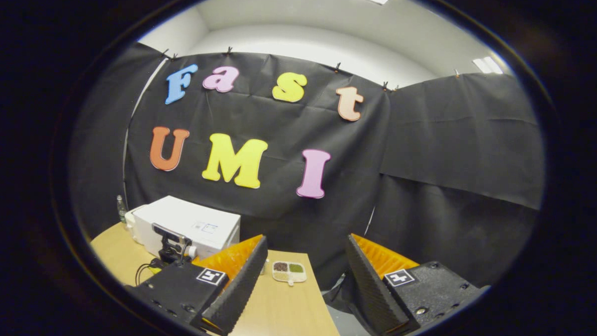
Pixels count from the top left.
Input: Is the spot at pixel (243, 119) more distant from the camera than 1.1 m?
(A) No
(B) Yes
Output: A
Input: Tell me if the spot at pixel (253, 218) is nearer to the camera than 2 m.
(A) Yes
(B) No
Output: A
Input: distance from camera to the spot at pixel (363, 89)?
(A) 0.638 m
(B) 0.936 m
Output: B
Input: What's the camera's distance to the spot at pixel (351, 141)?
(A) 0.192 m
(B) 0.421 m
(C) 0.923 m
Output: C
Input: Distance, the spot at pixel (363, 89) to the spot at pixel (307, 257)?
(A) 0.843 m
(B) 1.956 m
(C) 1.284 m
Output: C
